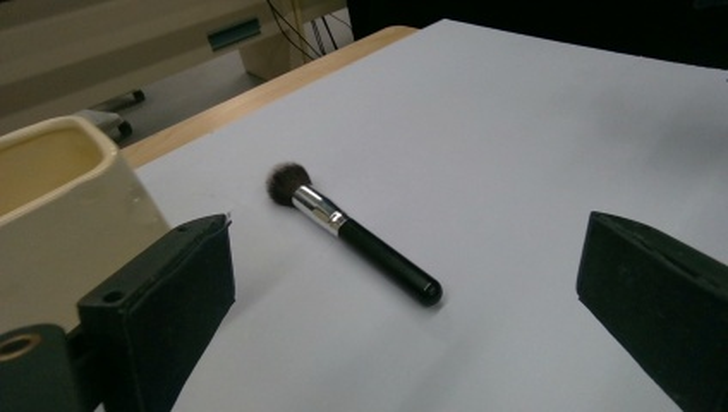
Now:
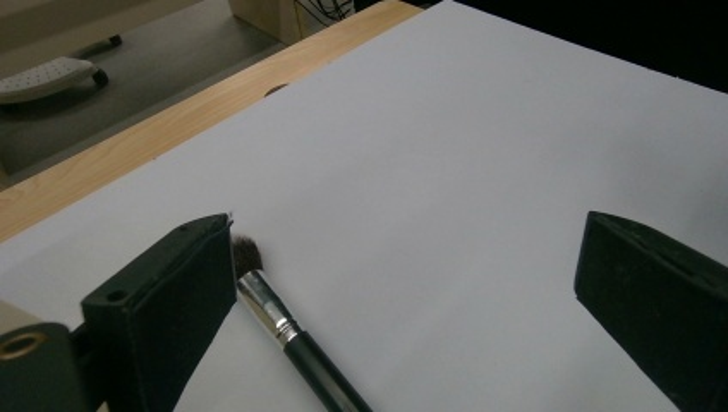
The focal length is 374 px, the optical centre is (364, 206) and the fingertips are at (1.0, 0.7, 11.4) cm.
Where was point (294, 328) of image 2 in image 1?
[345, 217]
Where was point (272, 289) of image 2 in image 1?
[323, 195]
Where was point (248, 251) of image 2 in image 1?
[295, 173]
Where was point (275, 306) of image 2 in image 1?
[327, 203]
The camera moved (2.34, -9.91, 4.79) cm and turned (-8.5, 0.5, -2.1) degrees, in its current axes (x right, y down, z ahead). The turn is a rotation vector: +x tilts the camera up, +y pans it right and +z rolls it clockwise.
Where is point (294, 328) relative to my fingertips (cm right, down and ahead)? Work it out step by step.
Same point in image 1: (345, 217)
Lens distortion: small
With the camera's turn undone = (345, 217) rotated by (8.5, -0.5, 2.1) degrees = (342, 161)
Disparity in y = 161 - 328 = -167 px
Pixels from centre = 161 - 206 = -45 px
Depth = (focal length * move down - pixels from centre * move ahead) / disparity = (374 * (-9.91) - (-45) * 4.79) / (-167) = (-3706.34 - (-215.55)) / (-167) = -3490.79 / (-167) = 20.9 cm
Right of the camera = (x - centre x) * depth / focal length = (294 - 364) * 20.9 / 374 = -3.9 cm
Down from the camera = (y - centre y) * depth / focal length = (328 - 206) * 20.9 / 374 = 6.8 cm
Offset = (right, down, depth) - fingertips = (-3.9, 6.8, 20.9) - (1.0, 0.7, 11.4) = (-4.9, 6.1, 9.5) cm
If I closed now, would that point be between the fingertips? no
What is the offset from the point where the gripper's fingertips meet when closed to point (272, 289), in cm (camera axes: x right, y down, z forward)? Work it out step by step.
Same point in image 1: (323, 195)
Lens distortion: small
With the camera's turn undone = (323, 195) rotated by (8.5, -0.5, 2.1) degrees = (320, 137)
Disparity in y = 137 - 289 = -152 px
Pixels from centre = 137 - 206 = -69 px
Depth = (focal length * move down - pixels from centre * move ahead) / disparity = (374 * (-9.91) - (-69) * 4.79) / (-152) = (-3706.34 - (-330.51)) / (-152) = -3375.83 / (-152) = 22.2 cm
Right of the camera = (x - centre x) * depth / focal length = (272 - 364) * 22.2 / 374 = -5.5 cm
Down from the camera = (y - centre y) * depth / focal length = (289 - 206) * 22.2 / 374 = 4.9 cm
Offset = (right, down, depth) - fingertips = (-5.5, 4.9, 22.2) - (1.0, 0.7, 11.4) = (-6.5, 4.2, 10.8) cm
If I closed now, would that point be between the fingertips? no
